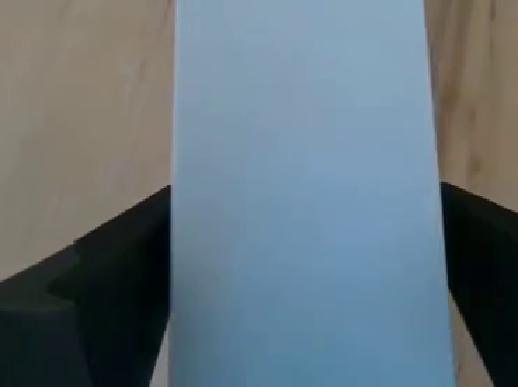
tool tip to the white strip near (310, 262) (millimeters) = 28
